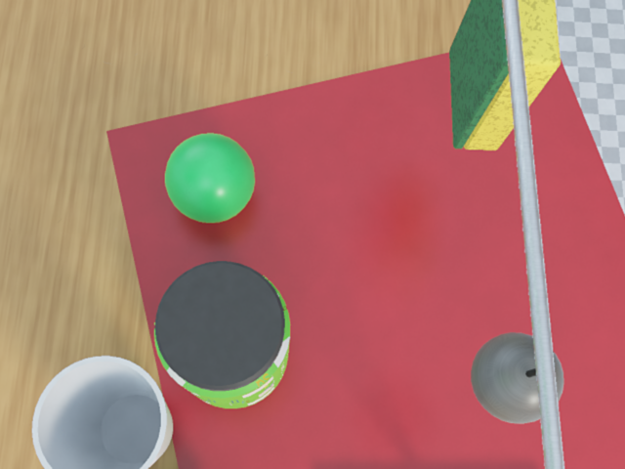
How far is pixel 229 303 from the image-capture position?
0.42m

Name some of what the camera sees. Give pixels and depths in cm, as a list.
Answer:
- sponge (490,68): 38.9 cm
- ball (510,378): 33.5 cm
- cup (102,417): 52.2 cm
- jar (224,333): 41.9 cm

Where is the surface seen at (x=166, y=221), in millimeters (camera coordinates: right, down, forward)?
(-114, -10, 573)

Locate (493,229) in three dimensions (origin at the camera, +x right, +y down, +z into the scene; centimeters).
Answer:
(14.3, -0.4, 58.4)

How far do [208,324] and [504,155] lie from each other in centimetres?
30.5

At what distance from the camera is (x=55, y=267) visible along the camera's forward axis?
1.838 feet

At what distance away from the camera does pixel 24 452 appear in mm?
521

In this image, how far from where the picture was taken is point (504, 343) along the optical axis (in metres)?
0.34

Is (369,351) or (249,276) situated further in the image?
(369,351)

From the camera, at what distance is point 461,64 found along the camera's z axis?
45.6 centimetres

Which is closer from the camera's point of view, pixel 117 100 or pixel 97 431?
pixel 97 431

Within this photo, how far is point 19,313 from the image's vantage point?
549 mm

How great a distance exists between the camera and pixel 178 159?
525 millimetres

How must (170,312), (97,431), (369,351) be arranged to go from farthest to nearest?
(369,351)
(97,431)
(170,312)

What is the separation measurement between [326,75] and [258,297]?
25.9 cm

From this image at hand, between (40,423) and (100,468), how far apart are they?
67 millimetres

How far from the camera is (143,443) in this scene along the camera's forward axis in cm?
52.2

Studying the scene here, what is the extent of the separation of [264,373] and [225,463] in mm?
134
